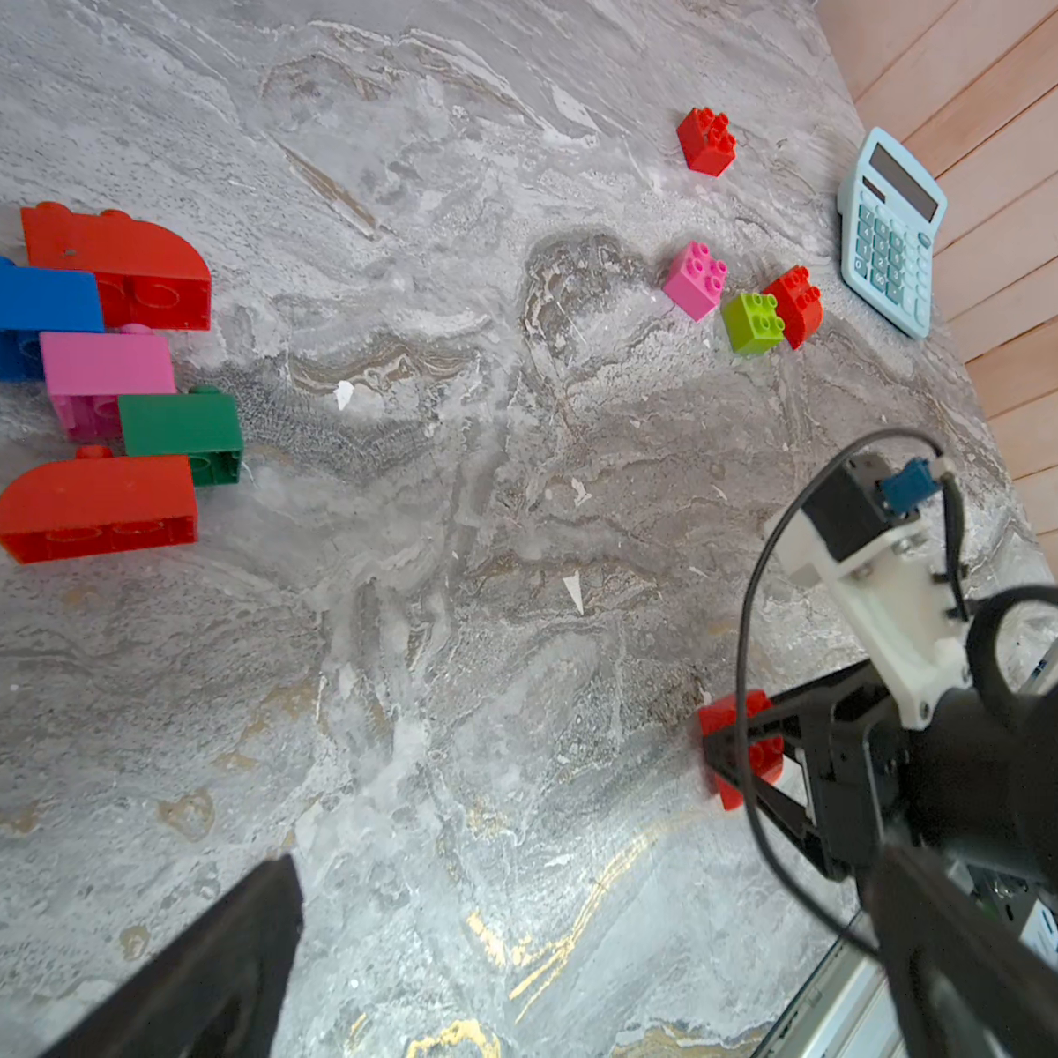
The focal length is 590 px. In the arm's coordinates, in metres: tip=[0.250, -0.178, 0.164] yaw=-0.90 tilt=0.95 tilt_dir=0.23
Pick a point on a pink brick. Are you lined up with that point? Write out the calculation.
Pink brick: at (100, 368)
Spot straight below the gripper: (373, 821)
Gap right in the image ≈ -0.104 m
Gap up in the image ≈ 0.125 m
Image right, in the arm's axes = (cos(yaw), sin(yaw)) = (cos(-0.90), sin(-0.90)) = (0.622, -0.783)
Image up, in the arm's axes = (-sin(yaw), cos(yaw)) = (0.783, 0.622)
Move = gap right × image right + gap up × image up = -0.104 × (0.622, -0.783) + 0.125 × (0.783, 0.622) = (0.033, 0.159) m
Target = tip + move = (0.250, -0.178) + (0.033, 0.159) = (0.283, -0.019) m
Length of the move = √(0.033² + 0.159²) = 0.162 m
Lined up (within 0.02 m)? 0.162 ≥ 0.02, so no
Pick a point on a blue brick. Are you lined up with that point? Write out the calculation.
Blue brick: at (17, 302)
Spot straight below the gripper: (373, 821)
Gap right in the image ≈ -0.126 m
Gap up in the image ≈ 0.137 m
Image right, in the arm's axes = (cos(yaw), sin(yaw)) = (cos(-0.90), sin(-0.90)) = (0.622, -0.783)
Image up, in the arm's axes = (-sin(yaw), cos(yaw)) = (0.783, 0.622)
Move = gap right × image right + gap up × image up = -0.126 × (0.622, -0.783) + 0.137 × (0.783, 0.622) = (0.029, 0.184) m
Target = tip + move = (0.250, -0.178) + (0.029, 0.184) = (0.279, 0.006) m
Length of the move = √(0.029² + 0.184²) = 0.186 m
Lined up (within 0.02 m)? 0.186 ≥ 0.02, so no
